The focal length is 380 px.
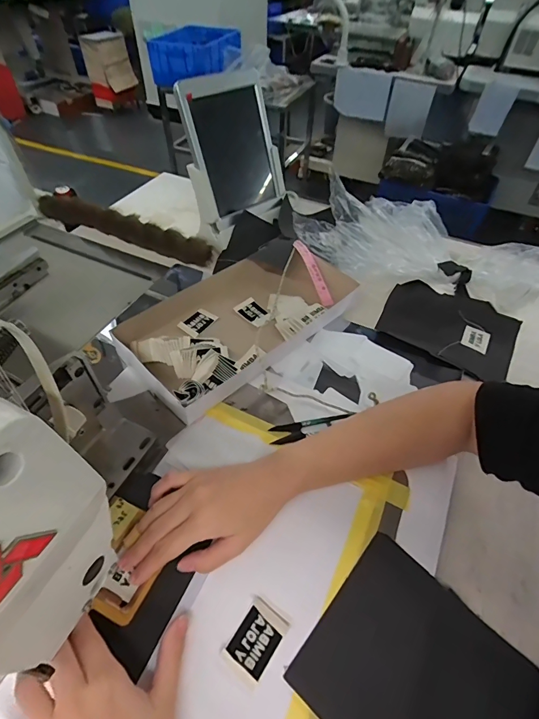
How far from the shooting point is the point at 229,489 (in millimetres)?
332

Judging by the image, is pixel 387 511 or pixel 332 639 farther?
pixel 387 511

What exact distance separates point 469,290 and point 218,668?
58.6 centimetres

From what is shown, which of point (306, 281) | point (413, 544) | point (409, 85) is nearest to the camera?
point (413, 544)

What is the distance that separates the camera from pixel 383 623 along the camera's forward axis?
32.0cm

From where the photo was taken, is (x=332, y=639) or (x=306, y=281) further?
(x=306, y=281)

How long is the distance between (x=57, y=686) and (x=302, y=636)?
17.5cm

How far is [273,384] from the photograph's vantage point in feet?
1.53

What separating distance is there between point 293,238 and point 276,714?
564 millimetres

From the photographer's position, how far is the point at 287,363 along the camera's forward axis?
1.602ft

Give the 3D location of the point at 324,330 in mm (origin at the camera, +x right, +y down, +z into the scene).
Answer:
(76, -39, 526)

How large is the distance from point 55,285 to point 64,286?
0.01 metres

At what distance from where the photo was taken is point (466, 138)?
2368 mm

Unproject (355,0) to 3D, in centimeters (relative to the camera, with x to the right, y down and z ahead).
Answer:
(41.0, -171.6, 182.7)

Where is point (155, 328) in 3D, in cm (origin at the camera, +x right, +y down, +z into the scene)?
(-15.1, -4.2, 50.8)

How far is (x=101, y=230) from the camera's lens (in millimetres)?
677

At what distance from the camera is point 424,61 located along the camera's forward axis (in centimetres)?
165.9

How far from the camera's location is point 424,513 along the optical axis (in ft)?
1.23

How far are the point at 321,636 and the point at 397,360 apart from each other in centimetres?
31.9

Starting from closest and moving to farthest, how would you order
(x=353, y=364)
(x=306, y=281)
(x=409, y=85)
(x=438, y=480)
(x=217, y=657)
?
(x=217, y=657), (x=438, y=480), (x=353, y=364), (x=306, y=281), (x=409, y=85)

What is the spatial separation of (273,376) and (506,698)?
351 millimetres

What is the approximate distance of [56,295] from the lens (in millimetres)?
580

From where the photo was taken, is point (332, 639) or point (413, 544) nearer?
point (332, 639)
